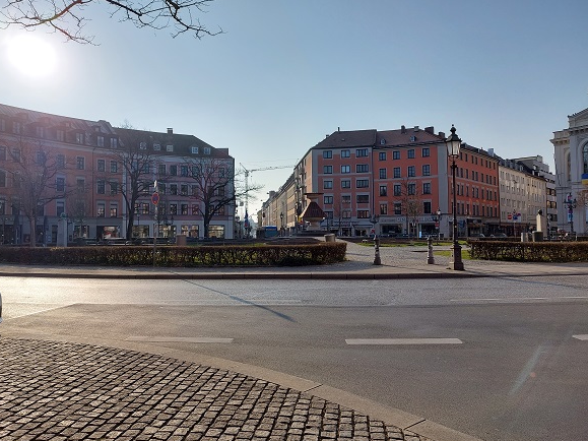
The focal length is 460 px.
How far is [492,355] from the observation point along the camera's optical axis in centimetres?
575

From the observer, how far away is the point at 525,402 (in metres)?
4.16

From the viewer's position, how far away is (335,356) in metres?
5.71

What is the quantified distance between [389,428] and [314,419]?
56cm

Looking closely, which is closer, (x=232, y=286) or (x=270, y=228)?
(x=232, y=286)

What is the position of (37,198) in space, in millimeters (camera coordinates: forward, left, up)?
(34356, 19388, 1642)

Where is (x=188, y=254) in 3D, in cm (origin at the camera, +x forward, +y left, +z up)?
(2005, 464, -150)

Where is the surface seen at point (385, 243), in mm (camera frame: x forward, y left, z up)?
(45000, -8976, -2253)

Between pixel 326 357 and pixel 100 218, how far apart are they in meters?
65.0

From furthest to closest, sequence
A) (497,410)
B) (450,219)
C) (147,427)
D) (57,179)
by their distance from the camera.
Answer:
(450,219)
(57,179)
(497,410)
(147,427)

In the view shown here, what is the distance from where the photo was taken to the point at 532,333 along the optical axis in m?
6.88

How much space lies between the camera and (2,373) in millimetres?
4587

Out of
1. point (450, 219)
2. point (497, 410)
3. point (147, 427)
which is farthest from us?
point (450, 219)

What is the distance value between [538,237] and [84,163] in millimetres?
58224

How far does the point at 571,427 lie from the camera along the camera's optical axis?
12.0ft

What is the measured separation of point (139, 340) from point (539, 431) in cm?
511

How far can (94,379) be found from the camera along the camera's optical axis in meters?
4.38

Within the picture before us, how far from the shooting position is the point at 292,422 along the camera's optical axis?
3419 mm

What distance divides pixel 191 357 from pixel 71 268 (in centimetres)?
1677

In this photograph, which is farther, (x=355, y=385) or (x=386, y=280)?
(x=386, y=280)

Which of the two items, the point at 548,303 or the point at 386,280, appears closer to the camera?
the point at 548,303

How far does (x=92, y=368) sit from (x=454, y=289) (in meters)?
10.3

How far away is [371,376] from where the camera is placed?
4921 millimetres
